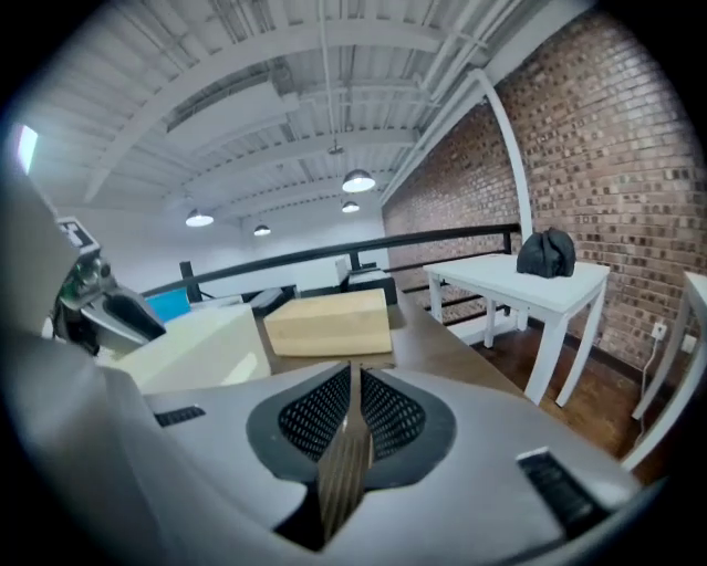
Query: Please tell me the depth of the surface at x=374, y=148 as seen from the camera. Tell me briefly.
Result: The depth is 2.91 m.
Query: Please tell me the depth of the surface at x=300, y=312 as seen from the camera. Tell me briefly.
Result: The depth is 0.31 m.
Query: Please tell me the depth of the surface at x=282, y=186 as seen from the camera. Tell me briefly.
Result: The depth is 3.91 m.
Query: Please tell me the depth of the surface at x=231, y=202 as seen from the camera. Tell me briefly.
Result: The depth is 3.90 m.
